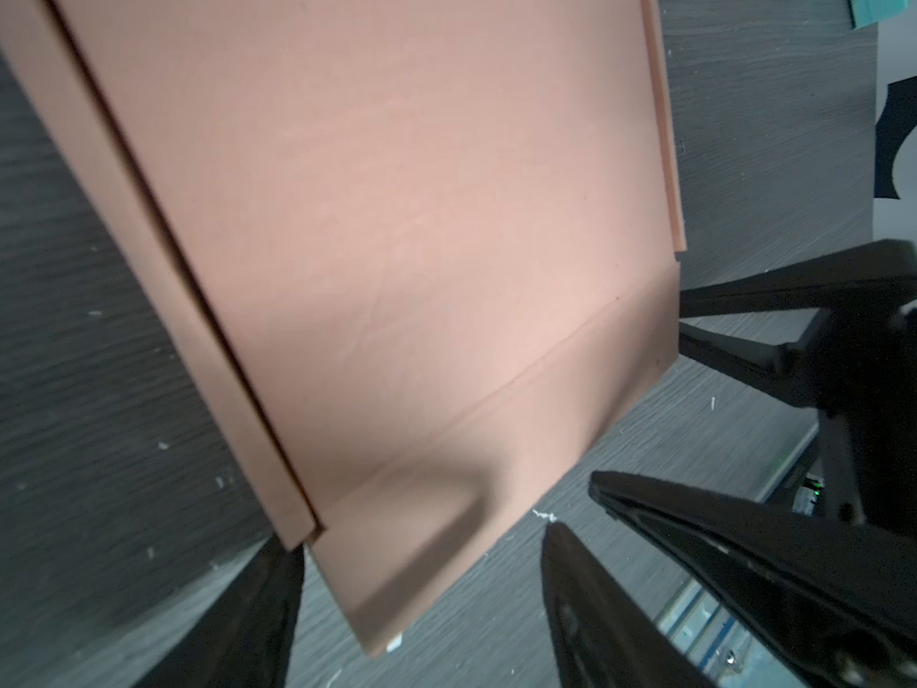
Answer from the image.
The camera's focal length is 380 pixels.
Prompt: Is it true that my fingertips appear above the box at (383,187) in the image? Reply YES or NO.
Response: NO

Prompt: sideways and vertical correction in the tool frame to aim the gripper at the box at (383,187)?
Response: left by 6 millimetres, up by 77 millimetres

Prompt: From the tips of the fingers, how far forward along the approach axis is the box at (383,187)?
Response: 19 millimetres

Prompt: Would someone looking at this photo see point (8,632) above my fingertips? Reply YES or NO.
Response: NO

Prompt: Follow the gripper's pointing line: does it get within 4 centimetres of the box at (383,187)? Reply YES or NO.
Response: NO

